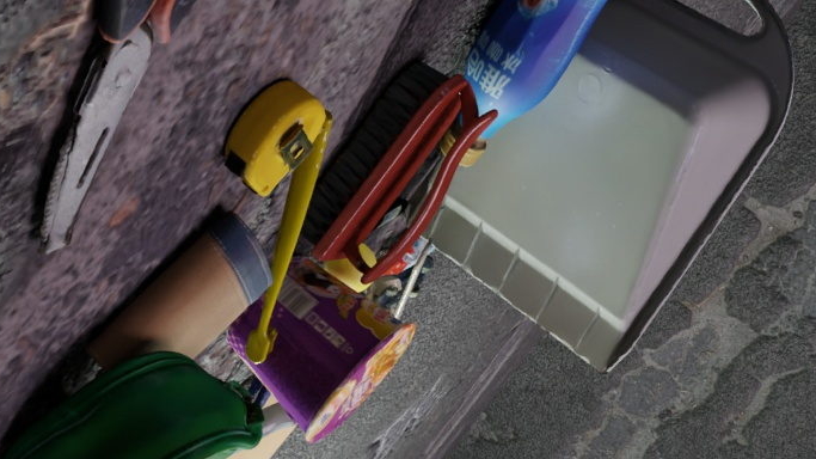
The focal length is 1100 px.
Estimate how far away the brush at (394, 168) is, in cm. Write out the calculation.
Edge pixels: (467, 80), (343, 277)
Physical size across the line of sight: about 15.1 cm
Size in the image = sqrt((467 - 343)^2 + (277 - 80)^2) = 233 px
Distance from the camera = focal length * physical size / size in the image = 1100 * 15.1 / 233 = 71.3 cm
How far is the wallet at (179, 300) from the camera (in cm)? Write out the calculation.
Edge pixels: (245, 224), (104, 369)
Physical size across the line of sight: about 11.8 cm
Size in the image = sqrt((245 - 104)^2 + (369 - 224)^2) = 202 px
Distance from the camera = focal length * physical size / size in the image = 1100 * 11.8 / 202 = 64.3 cm
